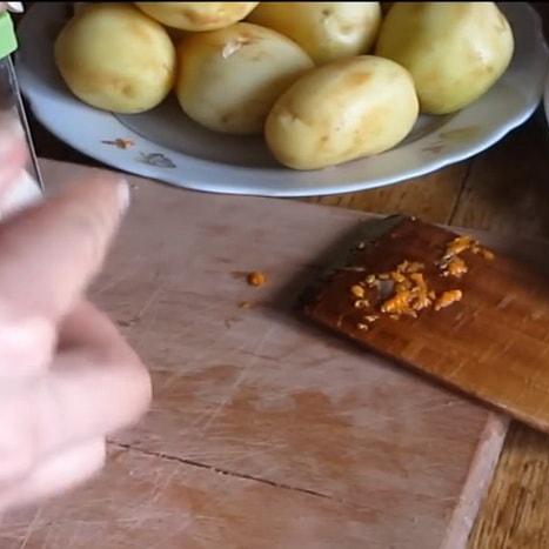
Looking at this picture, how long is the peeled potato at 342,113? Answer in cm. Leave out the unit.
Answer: 6.4
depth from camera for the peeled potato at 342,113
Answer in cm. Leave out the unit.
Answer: 80.0
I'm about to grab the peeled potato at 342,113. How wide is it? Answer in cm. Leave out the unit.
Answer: 4.0
